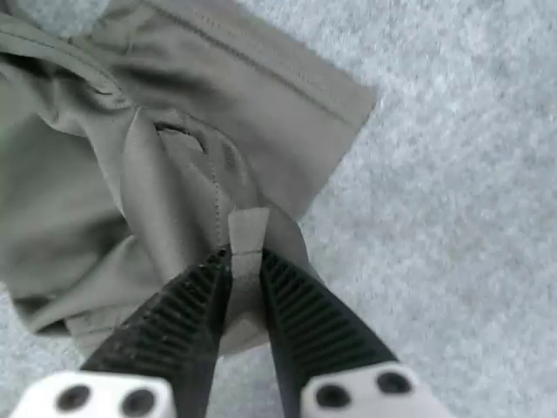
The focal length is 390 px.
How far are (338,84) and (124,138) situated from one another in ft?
0.331

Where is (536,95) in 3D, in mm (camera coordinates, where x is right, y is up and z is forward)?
(131, 54, 197)

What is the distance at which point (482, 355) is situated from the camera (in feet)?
0.834

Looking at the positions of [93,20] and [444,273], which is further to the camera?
[444,273]

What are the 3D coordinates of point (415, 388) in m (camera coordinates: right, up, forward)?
(0.027, -0.034, 0.074)

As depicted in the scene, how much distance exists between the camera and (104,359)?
8.3 cm

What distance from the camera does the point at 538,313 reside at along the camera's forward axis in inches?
9.64

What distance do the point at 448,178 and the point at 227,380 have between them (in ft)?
0.580

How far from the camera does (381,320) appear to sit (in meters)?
0.239

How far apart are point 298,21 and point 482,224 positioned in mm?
146

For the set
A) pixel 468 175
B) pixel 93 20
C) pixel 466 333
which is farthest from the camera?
pixel 466 333

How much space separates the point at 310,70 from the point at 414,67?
5.0 cm

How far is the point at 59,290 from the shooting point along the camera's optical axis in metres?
0.204

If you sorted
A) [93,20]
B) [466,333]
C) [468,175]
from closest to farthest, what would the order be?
[93,20]
[468,175]
[466,333]

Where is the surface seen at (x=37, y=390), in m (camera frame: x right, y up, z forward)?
(-0.043, -0.034, 0.072)

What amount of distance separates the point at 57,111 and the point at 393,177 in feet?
0.528

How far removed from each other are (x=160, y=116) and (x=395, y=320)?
0.581ft

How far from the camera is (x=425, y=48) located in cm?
18.6

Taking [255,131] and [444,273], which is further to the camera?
[444,273]

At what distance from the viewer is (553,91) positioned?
0.644 feet

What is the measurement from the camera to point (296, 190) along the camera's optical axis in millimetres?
207

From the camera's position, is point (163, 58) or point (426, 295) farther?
point (426, 295)

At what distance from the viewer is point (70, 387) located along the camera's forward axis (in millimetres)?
73
